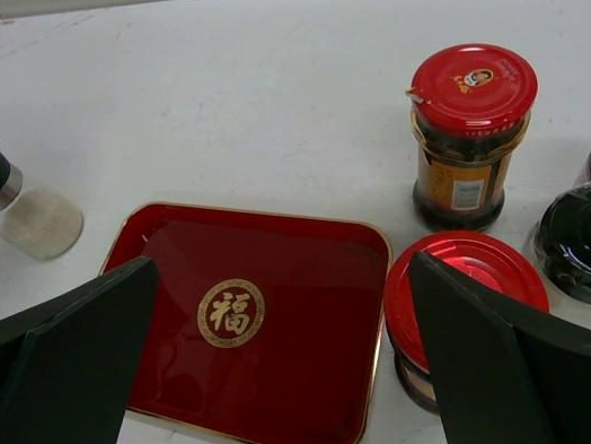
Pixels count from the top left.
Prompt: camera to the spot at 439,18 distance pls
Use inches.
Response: 18.3 in

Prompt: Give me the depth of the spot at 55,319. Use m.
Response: 0.091 m

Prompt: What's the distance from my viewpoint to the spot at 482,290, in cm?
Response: 10.6 cm

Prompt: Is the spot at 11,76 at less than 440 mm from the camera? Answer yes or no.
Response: No

